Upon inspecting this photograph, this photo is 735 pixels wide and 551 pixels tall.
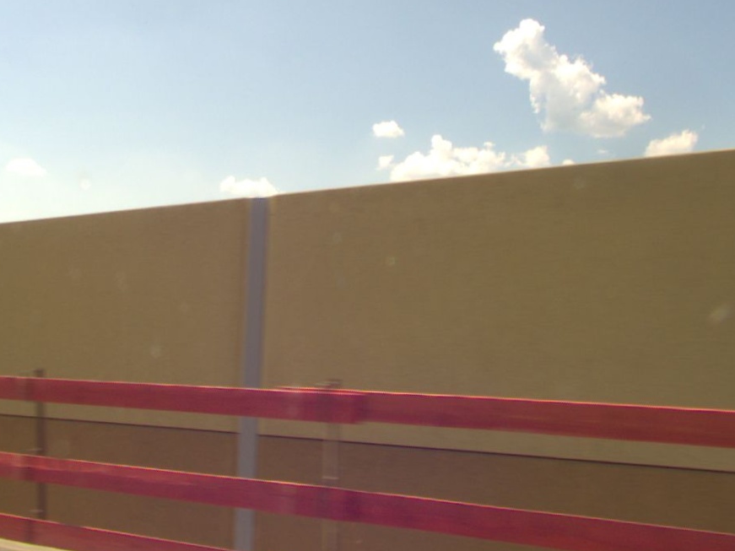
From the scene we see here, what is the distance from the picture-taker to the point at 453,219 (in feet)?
26.2

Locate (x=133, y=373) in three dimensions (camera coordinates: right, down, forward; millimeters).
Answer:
(-2791, 1115, 9587)

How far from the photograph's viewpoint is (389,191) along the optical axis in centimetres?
830

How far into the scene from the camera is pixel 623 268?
734cm

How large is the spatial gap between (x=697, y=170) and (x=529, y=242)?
4.72 feet

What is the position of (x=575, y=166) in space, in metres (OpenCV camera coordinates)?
(1.78, -0.91, 7.53)

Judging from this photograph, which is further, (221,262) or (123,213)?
(123,213)

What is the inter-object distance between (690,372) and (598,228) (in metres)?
1.36

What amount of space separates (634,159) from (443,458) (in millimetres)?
3033

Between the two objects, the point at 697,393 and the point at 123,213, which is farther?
the point at 123,213

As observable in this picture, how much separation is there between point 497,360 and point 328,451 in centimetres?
196

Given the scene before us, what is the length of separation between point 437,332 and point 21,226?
592 cm

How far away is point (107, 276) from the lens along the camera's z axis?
985 centimetres

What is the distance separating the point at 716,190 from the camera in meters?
7.06

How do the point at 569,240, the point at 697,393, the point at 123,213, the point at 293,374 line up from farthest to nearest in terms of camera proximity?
the point at 123,213
the point at 293,374
the point at 569,240
the point at 697,393

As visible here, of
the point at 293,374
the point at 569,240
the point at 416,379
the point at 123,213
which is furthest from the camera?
the point at 123,213

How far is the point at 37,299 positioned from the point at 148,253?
1.94m

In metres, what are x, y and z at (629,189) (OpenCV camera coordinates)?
(2.17, -0.69, 7.33)

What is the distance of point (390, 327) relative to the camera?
26.9ft

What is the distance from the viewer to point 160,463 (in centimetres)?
927

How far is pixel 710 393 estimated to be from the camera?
698 centimetres

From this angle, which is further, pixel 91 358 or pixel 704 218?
pixel 91 358

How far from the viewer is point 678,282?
715 cm
